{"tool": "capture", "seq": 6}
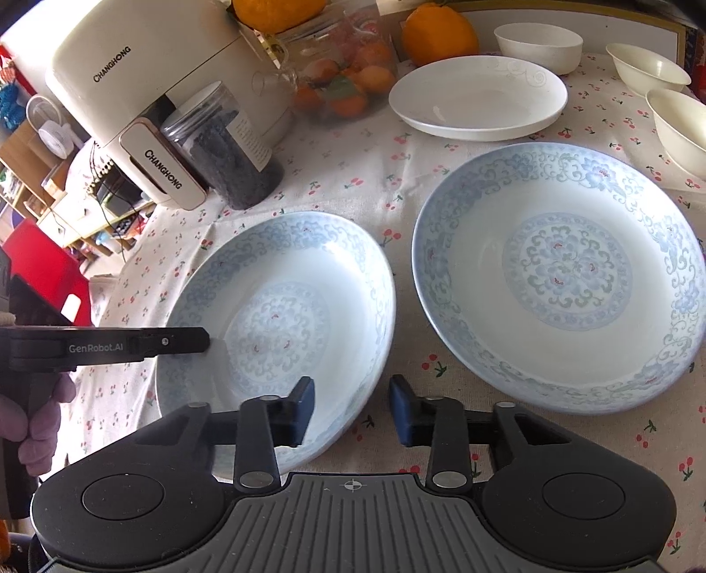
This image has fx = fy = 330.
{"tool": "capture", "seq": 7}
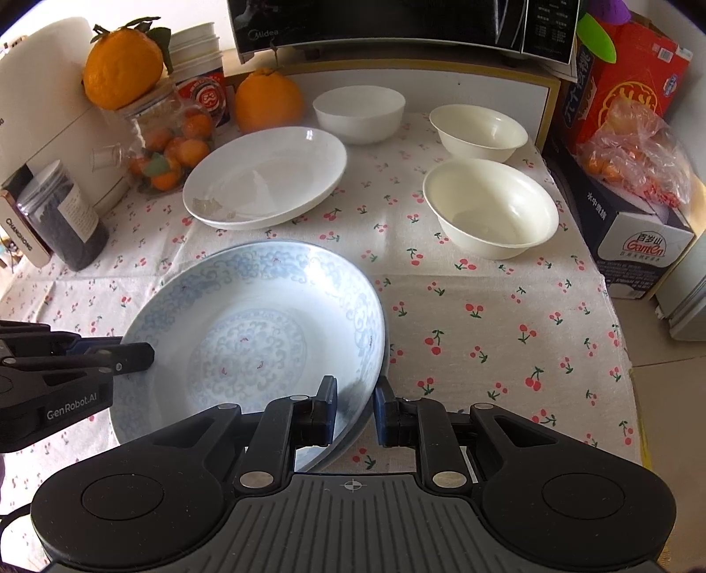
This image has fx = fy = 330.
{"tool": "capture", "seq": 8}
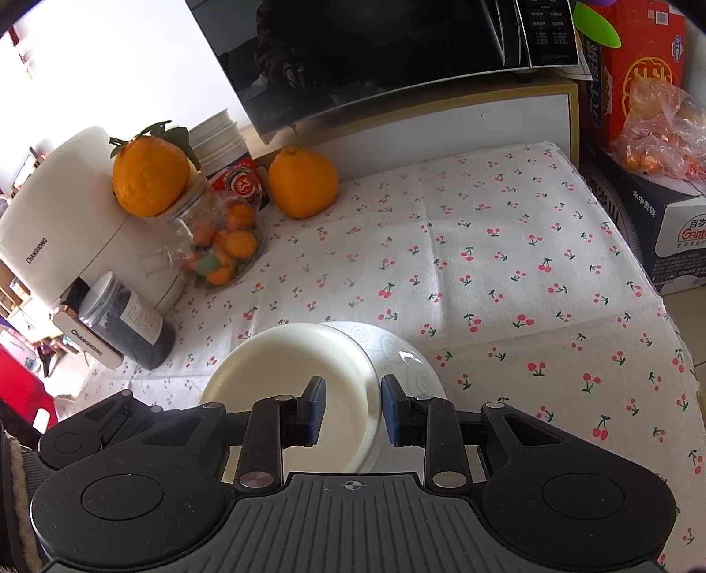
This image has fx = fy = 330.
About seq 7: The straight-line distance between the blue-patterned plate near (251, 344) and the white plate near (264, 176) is 21.9 centimetres.
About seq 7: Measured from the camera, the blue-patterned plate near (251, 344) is 18.9 centimetres away.
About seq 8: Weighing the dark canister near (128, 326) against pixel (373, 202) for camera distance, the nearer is the dark canister near (128, 326).
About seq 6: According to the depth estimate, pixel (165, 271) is 31.3 centimetres from the camera.
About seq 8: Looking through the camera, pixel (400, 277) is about 30.2 centimetres away.
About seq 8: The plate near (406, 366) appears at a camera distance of 18.3 centimetres.
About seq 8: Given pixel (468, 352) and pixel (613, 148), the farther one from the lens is pixel (613, 148).
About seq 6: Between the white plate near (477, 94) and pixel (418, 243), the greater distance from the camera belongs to the white plate near (477, 94).
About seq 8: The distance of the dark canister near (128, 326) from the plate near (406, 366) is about 31.7 centimetres.
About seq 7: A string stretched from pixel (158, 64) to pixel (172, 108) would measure 5.9 centimetres.
